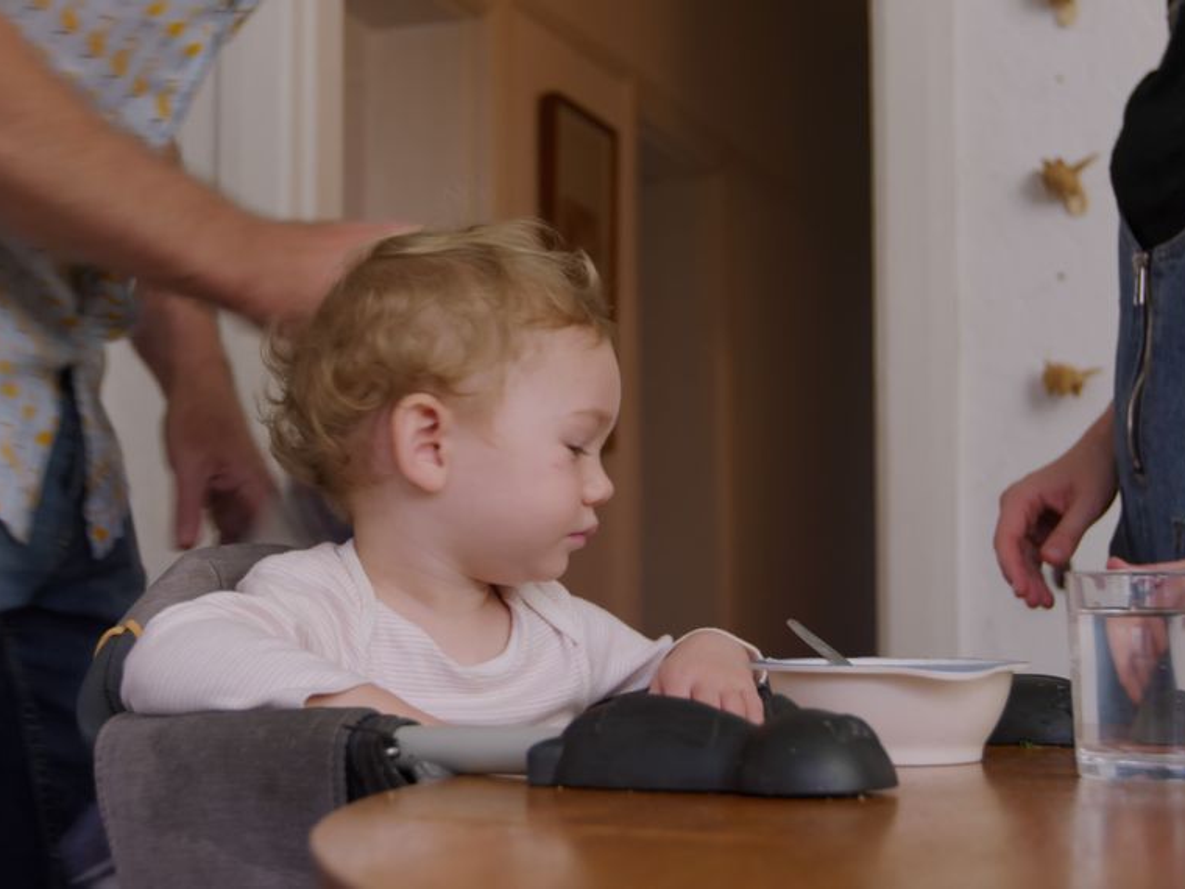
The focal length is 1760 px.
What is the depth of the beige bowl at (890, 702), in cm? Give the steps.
Opposite edges: (756, 668), (1017, 668)
Real size: about 12.9 cm
Size in pixels = 1017 - 756 = 261 px
Depth = focal length * real size / size in pixels = 1760 * 12.9 / 261 = 87.0 cm
